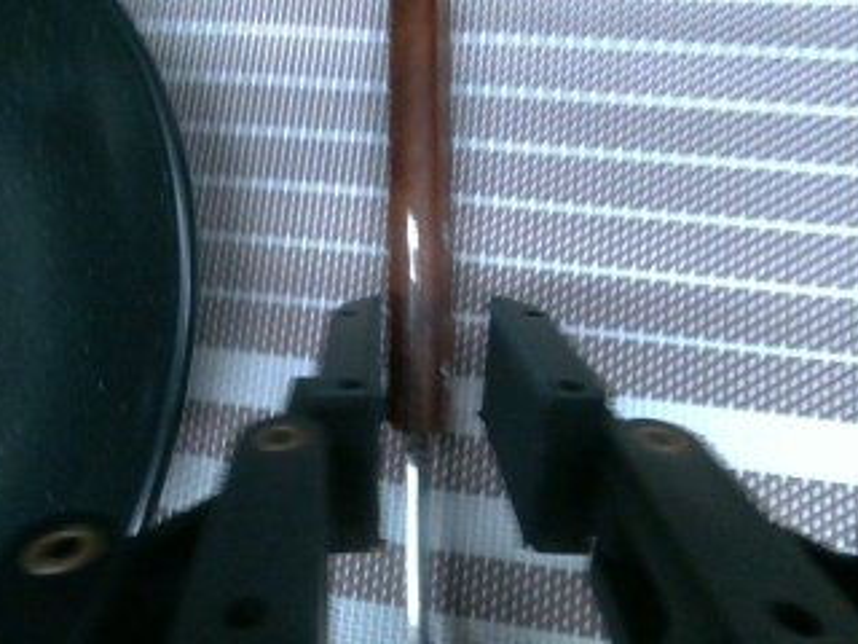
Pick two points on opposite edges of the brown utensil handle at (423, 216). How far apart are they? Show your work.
True size ≈ 1.0 cm
Edge pixels: (386, 217), (448, 216)
Apparent size = √((448 − 386)² + (217 − 216)²) = 62 px
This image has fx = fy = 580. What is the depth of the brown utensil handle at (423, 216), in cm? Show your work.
Depth = focal length × true size / apparent size = 580 × 1.0 / 62 = 9.4 cm
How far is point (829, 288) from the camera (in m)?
0.112
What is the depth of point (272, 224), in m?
0.127
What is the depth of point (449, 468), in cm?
11.2
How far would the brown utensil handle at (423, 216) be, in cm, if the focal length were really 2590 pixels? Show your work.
Depth = focal length × true size / apparent size = 2590 × 1.0 / 62 = 41.8 cm
